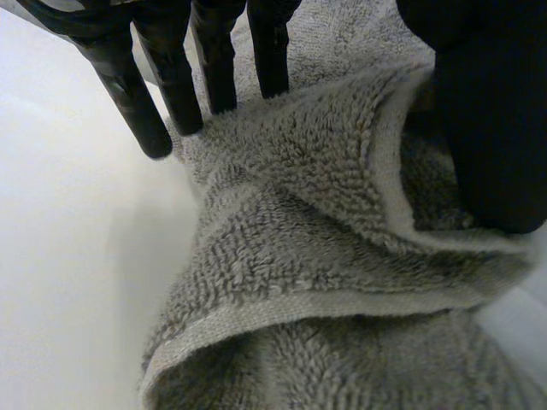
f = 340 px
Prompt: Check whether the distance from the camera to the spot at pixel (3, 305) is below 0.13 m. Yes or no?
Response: No.

